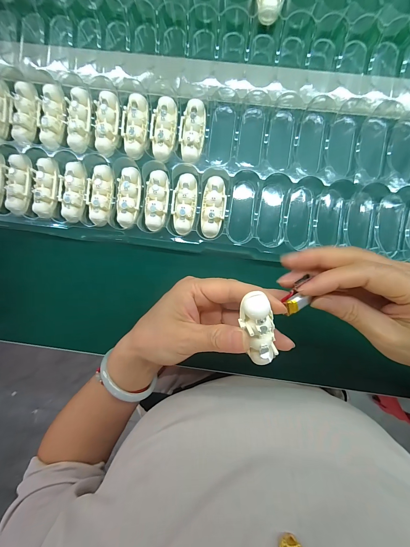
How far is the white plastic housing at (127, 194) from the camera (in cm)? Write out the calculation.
Edges: (131, 167), (125, 229)
Real size ≈ 6.7 cm
Apparent size = sqrt((131 - 125)^2 + (229 - 167)^2) = 62 px
Focal length ≈ 250 px
Depth = focal length * real size / apparent size = 250 * 6.7 / 62 = 27.0 cm
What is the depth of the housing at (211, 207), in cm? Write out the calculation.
Edges: (217, 176), (210, 239)
Real size ≈ 6.8 cm
Apparent size = sqrt((217 - 210)^2 + (239 - 176)^2) = 63 px
Depth = focal length * real size / apparent size = 250 * 6.8 / 63 = 27.0 cm
